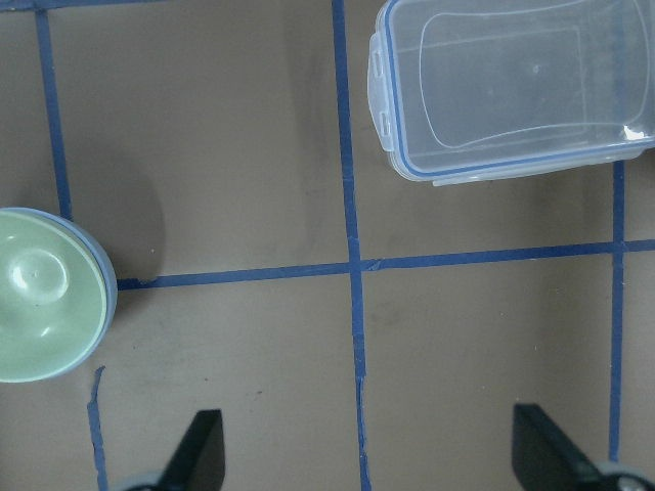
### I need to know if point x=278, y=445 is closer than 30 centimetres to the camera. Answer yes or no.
No

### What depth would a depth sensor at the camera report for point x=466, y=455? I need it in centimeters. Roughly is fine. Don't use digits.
Forty-five centimetres

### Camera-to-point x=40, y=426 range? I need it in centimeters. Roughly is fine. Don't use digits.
Forty-four centimetres

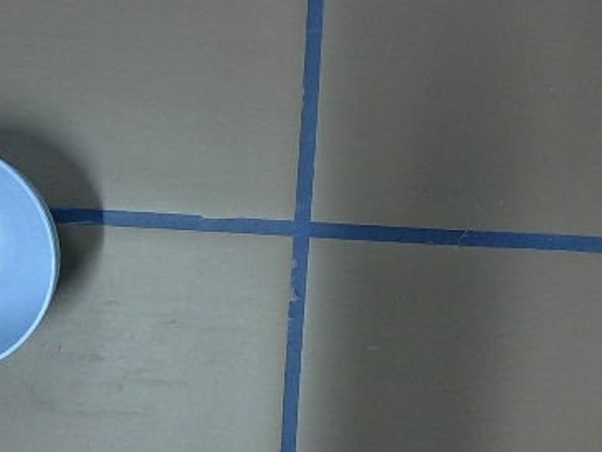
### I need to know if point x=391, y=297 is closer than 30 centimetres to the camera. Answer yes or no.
No

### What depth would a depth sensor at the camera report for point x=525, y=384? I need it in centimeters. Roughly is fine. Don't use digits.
Fifty centimetres

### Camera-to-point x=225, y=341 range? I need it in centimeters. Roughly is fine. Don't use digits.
Fifty centimetres

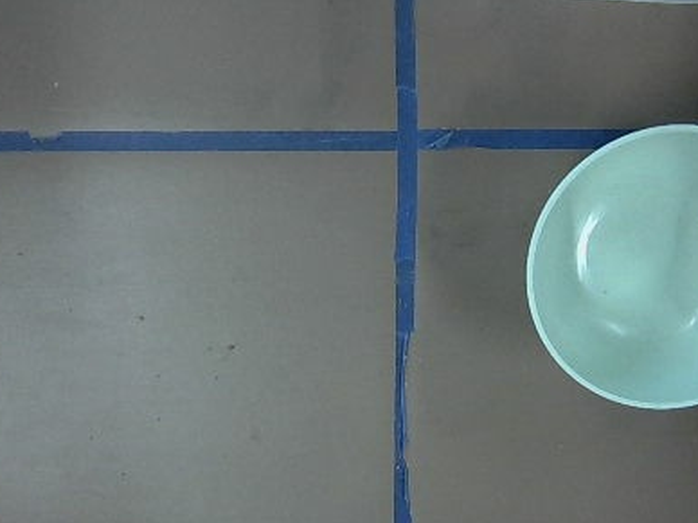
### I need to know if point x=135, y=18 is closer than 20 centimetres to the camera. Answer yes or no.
No

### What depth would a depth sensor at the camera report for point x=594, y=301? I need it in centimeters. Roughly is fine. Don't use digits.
Forty-four centimetres

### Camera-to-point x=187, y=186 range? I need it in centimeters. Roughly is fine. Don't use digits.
Forty-four centimetres

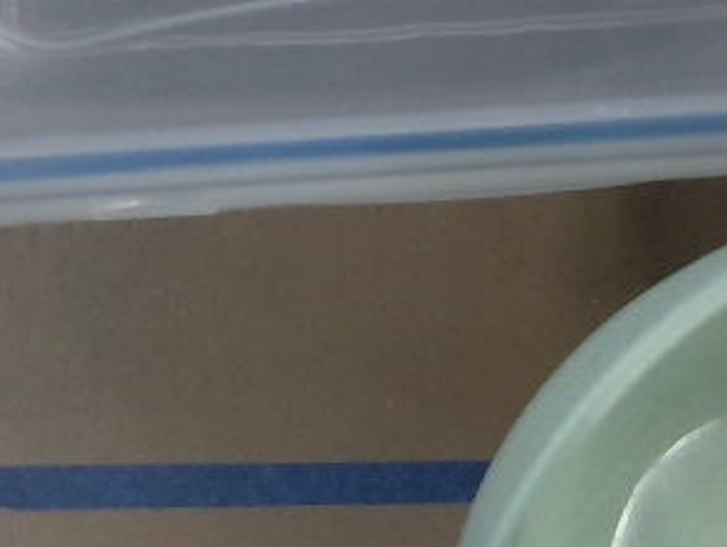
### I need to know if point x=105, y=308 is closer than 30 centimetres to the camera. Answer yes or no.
Yes

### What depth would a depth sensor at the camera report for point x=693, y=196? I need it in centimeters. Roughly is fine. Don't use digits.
Twenty-five centimetres

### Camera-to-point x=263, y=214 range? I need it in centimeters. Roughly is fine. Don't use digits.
Twenty-four centimetres

